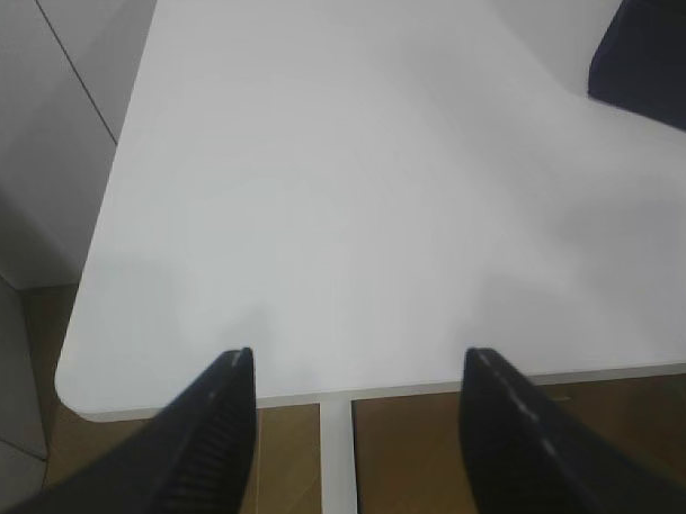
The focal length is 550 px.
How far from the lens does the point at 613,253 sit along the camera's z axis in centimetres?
36.4

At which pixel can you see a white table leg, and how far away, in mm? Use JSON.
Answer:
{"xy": [338, 469], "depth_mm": 973}

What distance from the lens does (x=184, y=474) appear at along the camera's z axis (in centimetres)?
7.5

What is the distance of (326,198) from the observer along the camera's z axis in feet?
1.370

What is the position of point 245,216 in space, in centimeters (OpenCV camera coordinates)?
(-7.4, -3.0, 41.6)

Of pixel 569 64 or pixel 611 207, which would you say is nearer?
pixel 611 207

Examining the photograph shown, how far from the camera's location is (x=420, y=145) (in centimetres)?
43.4

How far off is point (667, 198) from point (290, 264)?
26.2 centimetres

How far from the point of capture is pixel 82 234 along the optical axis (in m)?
1.119

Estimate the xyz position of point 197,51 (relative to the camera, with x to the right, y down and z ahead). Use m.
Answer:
(-0.139, -0.198, 0.532)

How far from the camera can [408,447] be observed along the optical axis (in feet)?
3.505

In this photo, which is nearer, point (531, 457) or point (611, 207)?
point (531, 457)

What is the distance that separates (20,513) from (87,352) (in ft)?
1.080

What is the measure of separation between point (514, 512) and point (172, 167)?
41.3 cm

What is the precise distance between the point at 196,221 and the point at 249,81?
15.8 cm

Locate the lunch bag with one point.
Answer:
(652, 59)

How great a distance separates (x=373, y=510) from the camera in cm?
101.2

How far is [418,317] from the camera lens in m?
0.356

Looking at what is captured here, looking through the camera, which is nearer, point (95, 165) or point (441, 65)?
point (441, 65)
